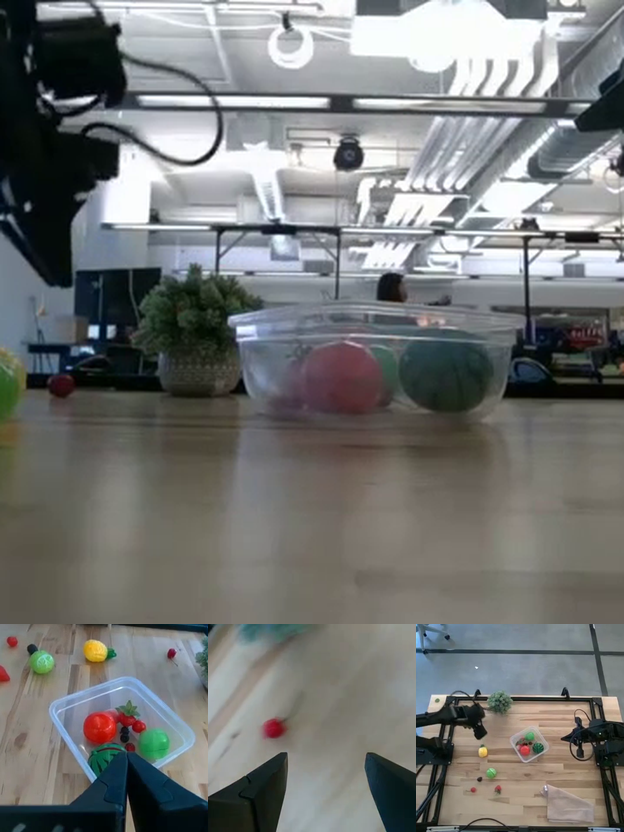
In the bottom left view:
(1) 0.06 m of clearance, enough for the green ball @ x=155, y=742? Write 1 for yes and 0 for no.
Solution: 1
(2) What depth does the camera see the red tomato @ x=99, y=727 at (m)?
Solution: 0.327 m.
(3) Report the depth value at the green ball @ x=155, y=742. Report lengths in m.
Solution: 0.302 m.
